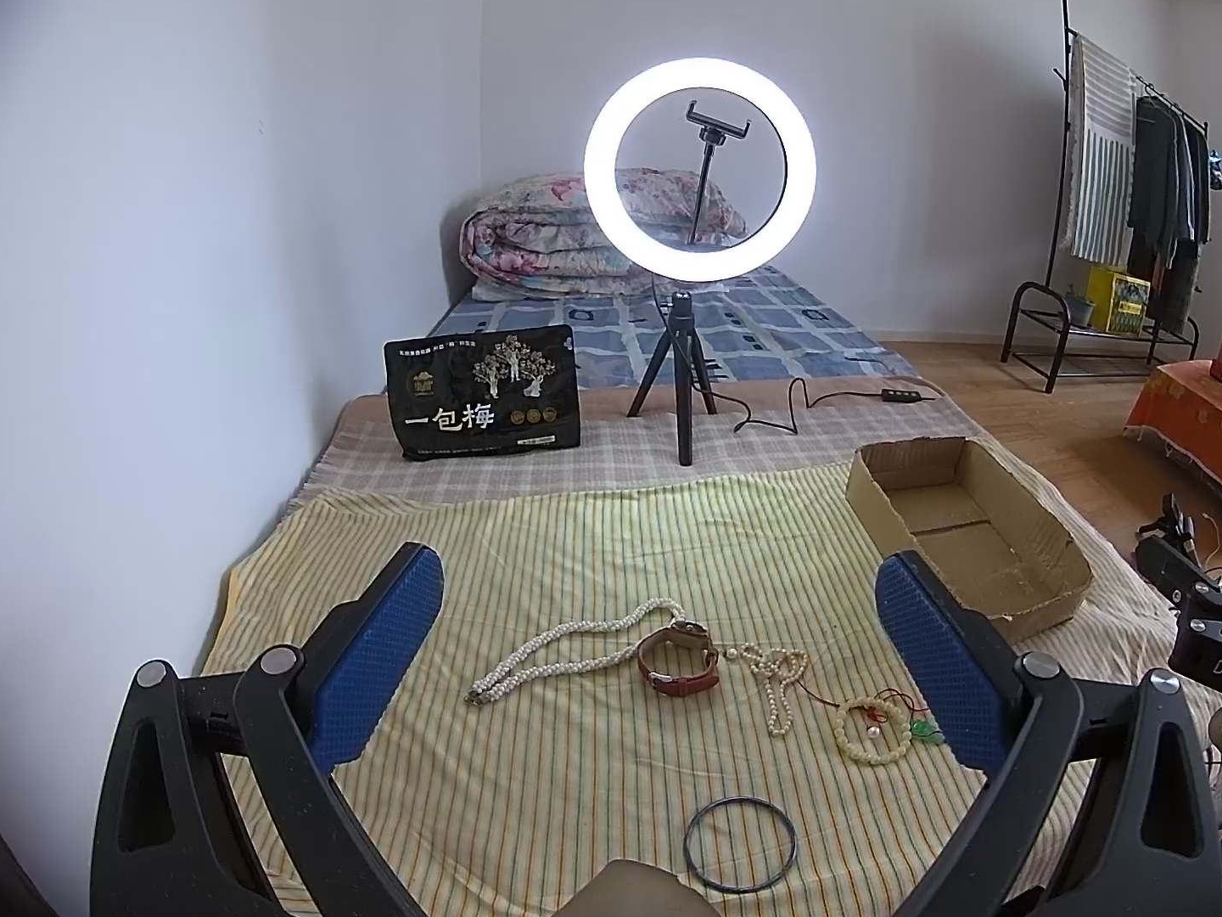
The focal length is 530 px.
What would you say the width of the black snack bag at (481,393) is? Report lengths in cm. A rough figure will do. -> Approx. 15cm
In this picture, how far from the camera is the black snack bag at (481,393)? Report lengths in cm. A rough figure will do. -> Approx. 60cm
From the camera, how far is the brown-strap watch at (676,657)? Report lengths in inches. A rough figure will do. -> Approx. 15in
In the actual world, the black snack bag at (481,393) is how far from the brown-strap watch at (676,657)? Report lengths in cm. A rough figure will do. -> Approx. 38cm
